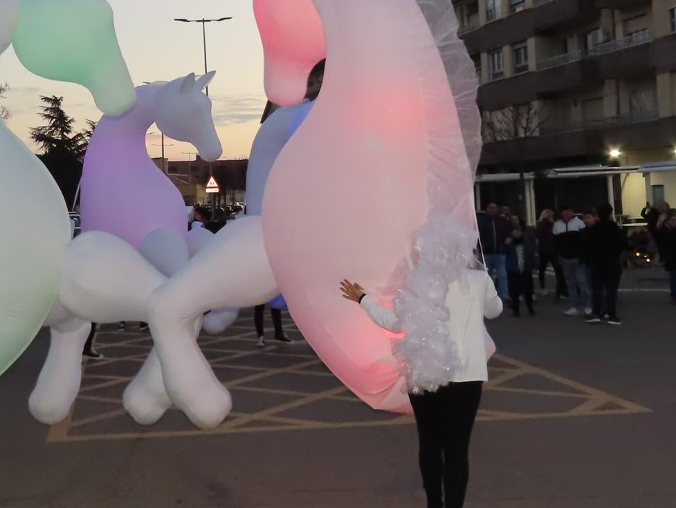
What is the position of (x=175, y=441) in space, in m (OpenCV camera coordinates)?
(-1.18, 1.33, 7.54)

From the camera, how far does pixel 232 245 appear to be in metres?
5.27

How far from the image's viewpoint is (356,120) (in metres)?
4.64

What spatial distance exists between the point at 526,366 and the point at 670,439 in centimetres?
321

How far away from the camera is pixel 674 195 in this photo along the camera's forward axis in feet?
109

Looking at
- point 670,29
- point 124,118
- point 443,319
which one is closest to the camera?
point 443,319

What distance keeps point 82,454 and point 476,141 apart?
3798 millimetres

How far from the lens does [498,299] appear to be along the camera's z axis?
5.11 m

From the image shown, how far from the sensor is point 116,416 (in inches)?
337

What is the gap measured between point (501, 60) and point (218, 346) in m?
32.2

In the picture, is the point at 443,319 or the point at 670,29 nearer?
the point at 443,319

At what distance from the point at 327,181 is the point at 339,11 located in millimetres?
793

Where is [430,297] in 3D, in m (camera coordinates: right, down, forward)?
(0.40, 0.18, 4.61)

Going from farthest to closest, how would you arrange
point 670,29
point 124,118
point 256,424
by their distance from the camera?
point 670,29
point 256,424
point 124,118

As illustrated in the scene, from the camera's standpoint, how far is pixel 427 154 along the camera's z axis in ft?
15.5

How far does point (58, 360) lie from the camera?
18.8ft

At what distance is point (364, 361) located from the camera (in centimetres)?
492

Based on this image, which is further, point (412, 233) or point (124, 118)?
point (124, 118)

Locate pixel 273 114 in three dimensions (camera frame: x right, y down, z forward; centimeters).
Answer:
(-46, -99, 716)

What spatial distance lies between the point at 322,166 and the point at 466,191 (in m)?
0.70

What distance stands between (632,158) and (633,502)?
30945mm

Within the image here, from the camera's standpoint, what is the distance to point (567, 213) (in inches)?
719
